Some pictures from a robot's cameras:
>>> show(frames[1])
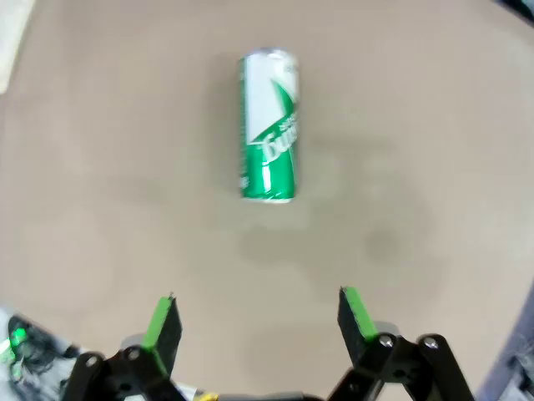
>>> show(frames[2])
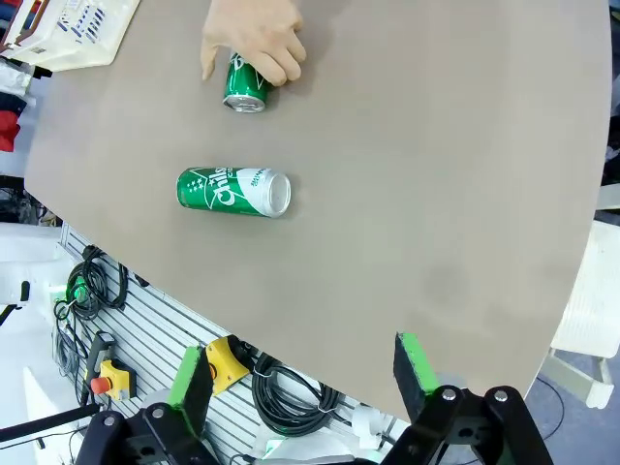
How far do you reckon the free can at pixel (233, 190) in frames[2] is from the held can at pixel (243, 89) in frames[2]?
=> 0.116 m
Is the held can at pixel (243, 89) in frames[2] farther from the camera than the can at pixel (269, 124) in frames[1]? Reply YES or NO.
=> YES
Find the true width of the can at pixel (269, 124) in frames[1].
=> 0.049 m
